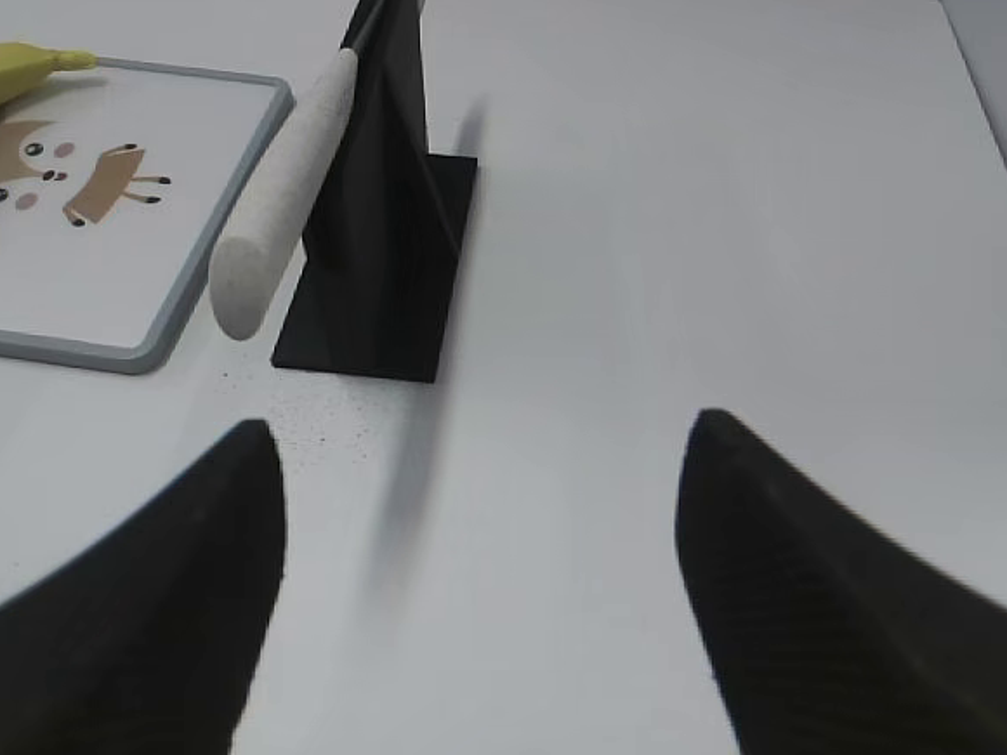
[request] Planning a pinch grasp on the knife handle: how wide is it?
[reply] 2.1 cm
